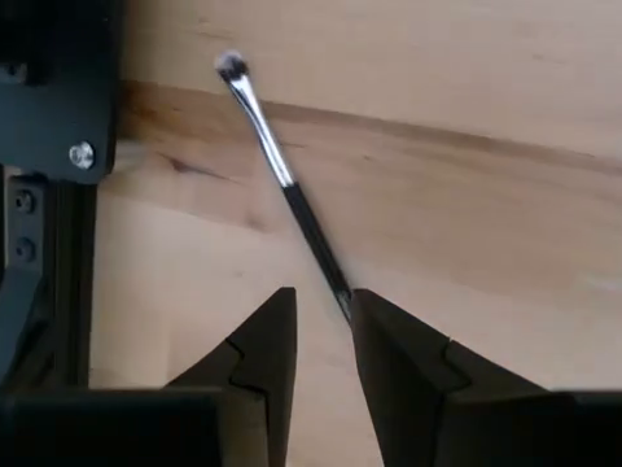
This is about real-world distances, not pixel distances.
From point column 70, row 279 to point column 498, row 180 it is 6.7 inches.
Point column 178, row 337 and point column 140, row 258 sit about 1.5 inches from each other.
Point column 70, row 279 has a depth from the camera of 6.8 inches.
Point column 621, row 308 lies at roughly 5.2 inches from the camera.
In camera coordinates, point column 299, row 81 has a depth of 5.6 inches.
